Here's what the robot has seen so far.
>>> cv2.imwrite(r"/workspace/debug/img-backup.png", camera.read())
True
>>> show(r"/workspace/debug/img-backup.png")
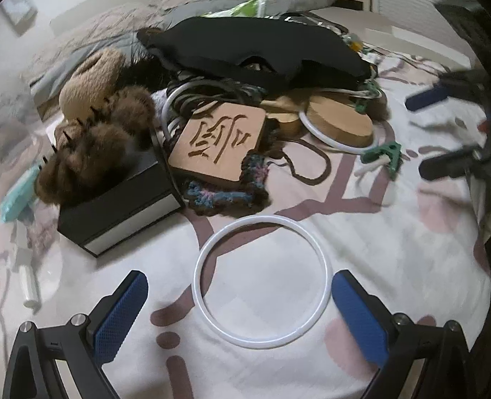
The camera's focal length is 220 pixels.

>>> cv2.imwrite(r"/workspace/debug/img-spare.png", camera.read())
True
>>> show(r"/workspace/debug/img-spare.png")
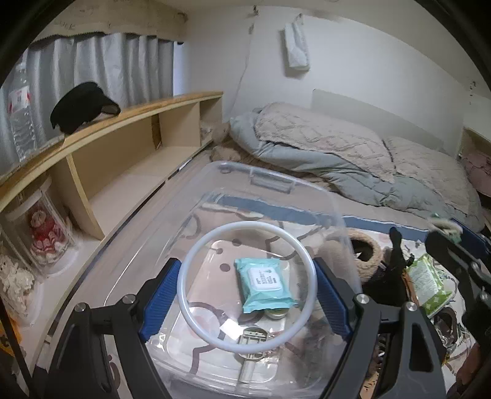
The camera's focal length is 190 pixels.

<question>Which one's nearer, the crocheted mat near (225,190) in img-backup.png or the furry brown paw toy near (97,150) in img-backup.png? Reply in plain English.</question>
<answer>Of the furry brown paw toy near (97,150) in img-backup.png and the crocheted mat near (225,190) in img-backup.png, the one nearer the lens is the furry brown paw toy.</answer>
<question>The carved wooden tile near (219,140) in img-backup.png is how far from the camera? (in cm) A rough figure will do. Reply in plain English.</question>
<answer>Seen from the camera, the carved wooden tile near (219,140) in img-backup.png lies at a depth of 17 cm.</answer>
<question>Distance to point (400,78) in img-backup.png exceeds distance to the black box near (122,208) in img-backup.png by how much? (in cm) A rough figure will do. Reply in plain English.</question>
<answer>With the black box near (122,208) in img-backup.png set to zero depth, point (400,78) in img-backup.png sits at 12 cm.</answer>
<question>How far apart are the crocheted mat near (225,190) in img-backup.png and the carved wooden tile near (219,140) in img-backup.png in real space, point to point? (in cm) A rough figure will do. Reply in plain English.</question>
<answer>The straight-line distance between the crocheted mat near (225,190) in img-backup.png and the carved wooden tile near (219,140) in img-backup.png is 4 cm.</answer>
